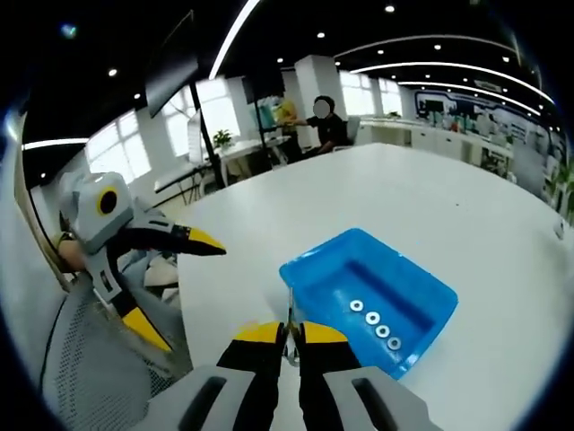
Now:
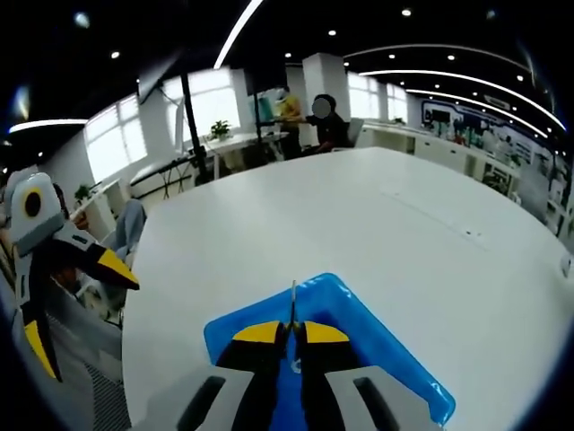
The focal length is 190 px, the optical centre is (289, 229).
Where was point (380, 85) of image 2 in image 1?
[372, 81]
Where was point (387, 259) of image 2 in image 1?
[392, 226]
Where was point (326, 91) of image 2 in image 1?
[322, 91]
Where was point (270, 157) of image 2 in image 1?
[274, 161]
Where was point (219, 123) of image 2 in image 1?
[220, 132]
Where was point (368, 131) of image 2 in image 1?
[365, 128]
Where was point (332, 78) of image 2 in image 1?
[325, 79]
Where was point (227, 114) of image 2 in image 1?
[227, 123]
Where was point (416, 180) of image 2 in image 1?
[412, 168]
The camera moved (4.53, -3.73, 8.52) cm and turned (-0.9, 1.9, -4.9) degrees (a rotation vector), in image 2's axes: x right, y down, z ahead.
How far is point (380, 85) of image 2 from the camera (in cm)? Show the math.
In image 1: (372, 81)
Lens distortion: too large to triangulate
Depth by eye ≈ 380.6 cm
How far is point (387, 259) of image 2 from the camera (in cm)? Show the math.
In image 1: (392, 226)
Lens distortion: too large to triangulate
Depth by eye ≈ 24.2 cm
